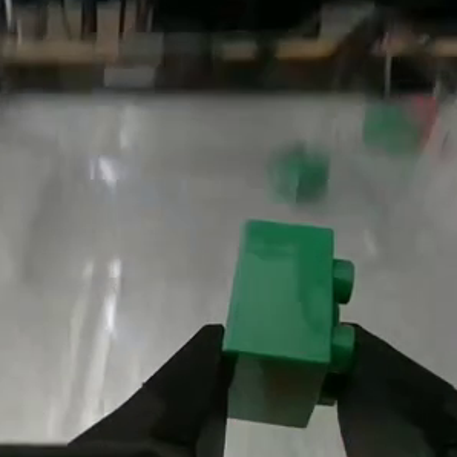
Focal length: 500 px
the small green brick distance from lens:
3.6in
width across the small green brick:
0.9in
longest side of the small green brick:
1.6in
